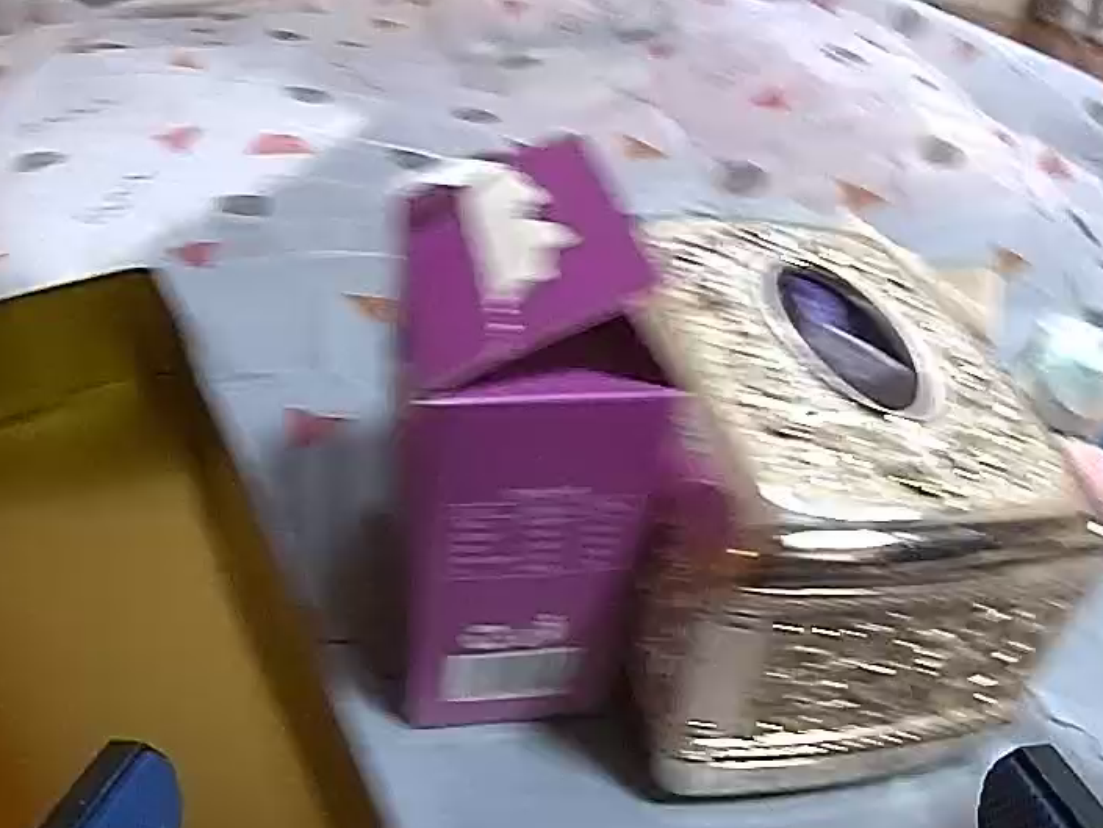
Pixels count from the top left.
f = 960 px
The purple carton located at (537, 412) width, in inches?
~2.4 inches
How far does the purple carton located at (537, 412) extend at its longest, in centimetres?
~16.2 centimetres
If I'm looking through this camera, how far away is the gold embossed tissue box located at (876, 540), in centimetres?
~21.3 centimetres
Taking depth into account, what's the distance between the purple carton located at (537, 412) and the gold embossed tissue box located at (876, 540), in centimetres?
~8.3 centimetres
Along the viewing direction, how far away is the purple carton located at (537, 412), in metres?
~0.207 metres
